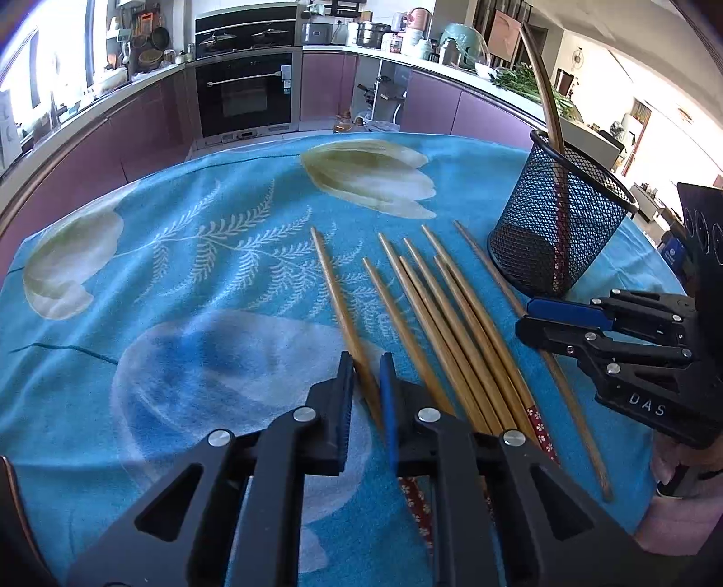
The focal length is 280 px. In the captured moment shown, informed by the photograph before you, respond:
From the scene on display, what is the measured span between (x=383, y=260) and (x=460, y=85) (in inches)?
41.22

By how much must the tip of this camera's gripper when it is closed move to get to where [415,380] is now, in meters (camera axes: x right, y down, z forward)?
(0.025, 0.008, -0.002)

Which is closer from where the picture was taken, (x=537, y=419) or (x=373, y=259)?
(x=537, y=419)

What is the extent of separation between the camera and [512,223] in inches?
6.75

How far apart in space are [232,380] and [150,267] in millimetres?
102

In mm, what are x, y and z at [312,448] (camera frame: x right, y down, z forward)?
(-15, 44, 69)

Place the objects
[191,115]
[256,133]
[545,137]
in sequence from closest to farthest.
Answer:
[545,137] < [191,115] < [256,133]

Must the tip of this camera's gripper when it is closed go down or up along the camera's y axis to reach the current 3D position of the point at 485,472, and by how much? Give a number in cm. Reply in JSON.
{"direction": "down", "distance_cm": 1.7}

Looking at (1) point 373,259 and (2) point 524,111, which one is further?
(2) point 524,111

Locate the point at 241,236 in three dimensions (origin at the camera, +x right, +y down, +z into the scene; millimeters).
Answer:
(-83, -37, 172)

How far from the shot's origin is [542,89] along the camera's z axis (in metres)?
0.127

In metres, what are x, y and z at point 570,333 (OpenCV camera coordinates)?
(0.110, 0.022, 0.117)

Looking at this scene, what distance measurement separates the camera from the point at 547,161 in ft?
0.403

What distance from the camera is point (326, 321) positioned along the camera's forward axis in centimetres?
14.2

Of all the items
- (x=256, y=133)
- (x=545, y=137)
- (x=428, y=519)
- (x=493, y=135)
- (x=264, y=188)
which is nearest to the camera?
(x=428, y=519)

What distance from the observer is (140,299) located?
0.427 feet

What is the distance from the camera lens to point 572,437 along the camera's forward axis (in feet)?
0.362

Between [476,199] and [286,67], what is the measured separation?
2.232 meters

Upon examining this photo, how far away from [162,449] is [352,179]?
237 mm

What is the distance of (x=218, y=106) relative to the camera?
5.263ft

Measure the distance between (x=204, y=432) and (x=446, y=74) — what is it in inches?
48.75

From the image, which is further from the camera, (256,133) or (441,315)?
(256,133)

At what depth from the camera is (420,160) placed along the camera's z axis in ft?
0.870

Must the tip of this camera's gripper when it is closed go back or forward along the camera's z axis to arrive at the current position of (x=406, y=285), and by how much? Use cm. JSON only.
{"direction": "forward", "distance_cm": 3.3}

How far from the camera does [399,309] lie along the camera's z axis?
0.154 meters

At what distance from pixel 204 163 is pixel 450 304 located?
23.4 centimetres

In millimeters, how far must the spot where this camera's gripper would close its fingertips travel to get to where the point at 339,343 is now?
16
